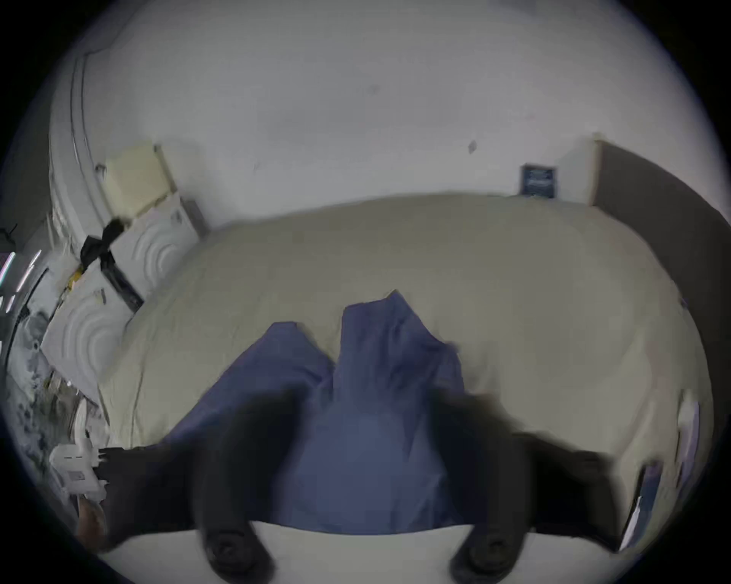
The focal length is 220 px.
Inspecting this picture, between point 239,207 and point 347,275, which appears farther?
point 239,207

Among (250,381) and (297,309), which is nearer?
(250,381)

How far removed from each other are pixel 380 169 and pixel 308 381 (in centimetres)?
82.2

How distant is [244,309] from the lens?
0.447 metres

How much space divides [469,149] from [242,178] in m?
1.081

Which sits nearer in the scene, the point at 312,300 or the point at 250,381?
the point at 250,381

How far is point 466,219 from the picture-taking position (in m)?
0.556

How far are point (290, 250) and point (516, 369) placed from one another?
2.033 ft

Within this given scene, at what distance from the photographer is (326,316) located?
0.383m

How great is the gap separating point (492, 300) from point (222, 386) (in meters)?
0.479

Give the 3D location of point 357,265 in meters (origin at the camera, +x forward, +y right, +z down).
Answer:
(0.480, -0.018, -0.060)

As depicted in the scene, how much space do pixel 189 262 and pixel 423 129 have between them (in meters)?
1.165

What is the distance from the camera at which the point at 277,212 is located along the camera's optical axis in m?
1.030

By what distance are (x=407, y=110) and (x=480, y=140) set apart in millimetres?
297

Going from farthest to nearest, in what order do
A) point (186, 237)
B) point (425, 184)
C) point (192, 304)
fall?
point (186, 237) > point (425, 184) > point (192, 304)

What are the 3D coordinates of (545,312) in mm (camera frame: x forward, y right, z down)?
(280, 302, 34)

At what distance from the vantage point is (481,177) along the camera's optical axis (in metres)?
0.718

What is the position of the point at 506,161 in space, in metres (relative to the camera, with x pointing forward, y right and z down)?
(0.638, 0.560, -0.525)

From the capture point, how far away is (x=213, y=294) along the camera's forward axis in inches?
20.90

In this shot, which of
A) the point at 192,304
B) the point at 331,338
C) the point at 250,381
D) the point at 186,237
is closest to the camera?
the point at 250,381

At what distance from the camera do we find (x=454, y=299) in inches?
13.78

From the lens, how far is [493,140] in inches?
23.63

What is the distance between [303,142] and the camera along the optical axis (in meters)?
0.759
